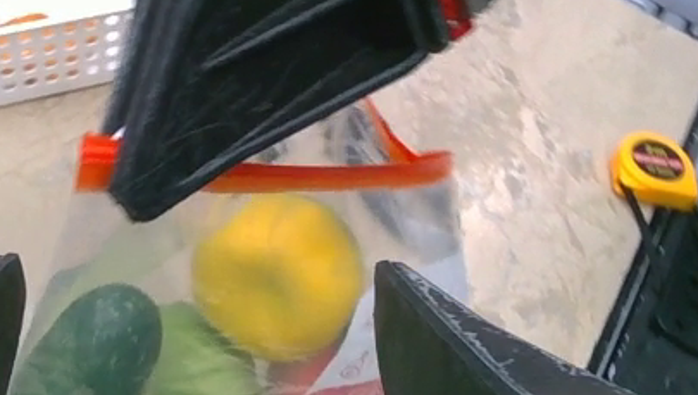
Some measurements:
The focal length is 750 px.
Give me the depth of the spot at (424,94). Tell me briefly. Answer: Relative to the camera, the spot at (424,94) sits at a depth of 61.2 centimetres.
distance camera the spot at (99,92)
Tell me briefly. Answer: From the lens, the spot at (99,92) is about 53.3 centimetres away.
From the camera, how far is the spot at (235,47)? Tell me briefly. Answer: In camera coordinates, the spot at (235,47) has a depth of 16.3 centimetres.
